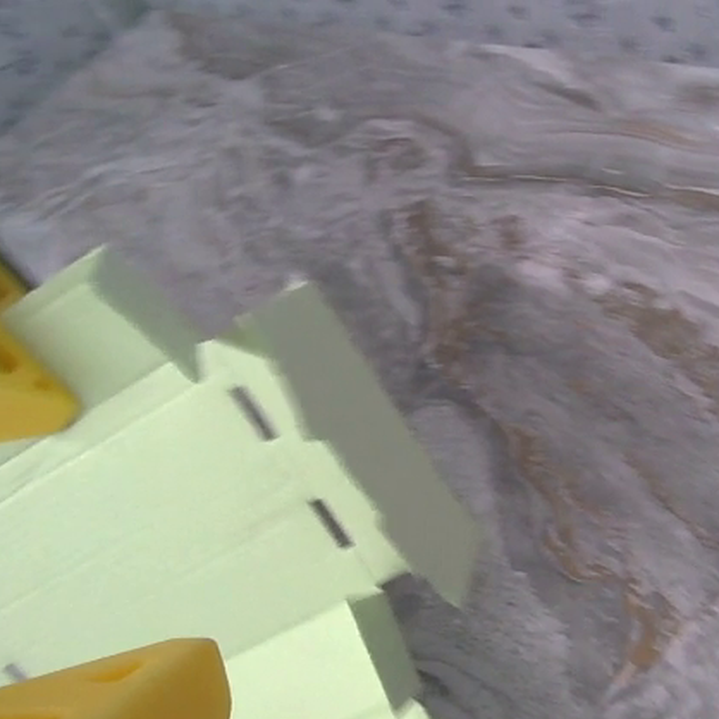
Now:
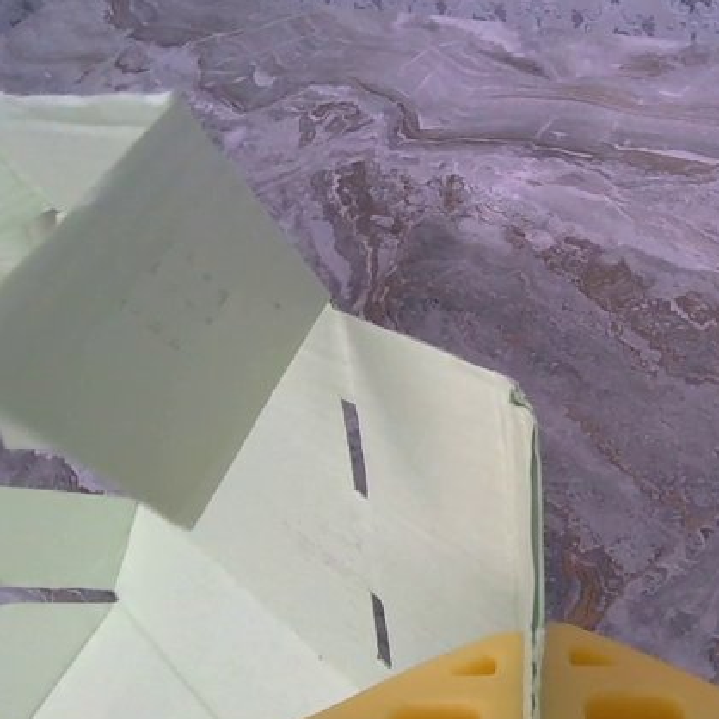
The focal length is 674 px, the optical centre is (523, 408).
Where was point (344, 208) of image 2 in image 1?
[410, 249]
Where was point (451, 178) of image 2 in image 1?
[510, 218]
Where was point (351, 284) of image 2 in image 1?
[419, 327]
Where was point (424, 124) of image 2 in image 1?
[481, 161]
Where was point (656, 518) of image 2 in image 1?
[709, 564]
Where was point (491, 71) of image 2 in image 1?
[545, 104]
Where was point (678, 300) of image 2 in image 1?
out of view
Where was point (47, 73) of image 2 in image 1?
[126, 108]
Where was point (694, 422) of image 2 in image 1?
out of view
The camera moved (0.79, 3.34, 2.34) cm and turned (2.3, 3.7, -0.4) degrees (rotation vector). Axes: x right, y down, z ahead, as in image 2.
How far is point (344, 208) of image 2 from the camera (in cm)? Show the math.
Match in image 1: (410, 249)
Lens distortion: small
Without the rotation = (410, 249) rotated by (-2.3, -3.7, 0.4) degrees = (367, 275)
Shift in y = 275 − 208 = 67 px
Pixels from centre = 275 − 408 = -133 px
Depth = (focal length × move down − pixels from centre × move ahead) ÷ shift = (674 × 3.34 − (-133) × 2.34) ÷ 67 = (2251.16 − (-311.22)) ÷ 67 = 2562.38 ÷ 67 = 38.2 cm
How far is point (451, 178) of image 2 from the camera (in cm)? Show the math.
Match in image 1: (510, 218)
Lens distortion: small
Without the rotation = (510, 218) rotated by (-2.3, -3.7, 0.4) degrees = (468, 246)
Shift in y = 246 − 178 = 68 px
Pixels from centre = 246 − 408 = -162 px
Depth = (focal length × move down − pixels from centre × move ahead) ÷ shift = (674 × 3.34 − (-162) × 2.34) ÷ 68 = (2251.16 − (-379.08)) ÷ 68 = 2630.24 ÷ 68 = 38.7 cm
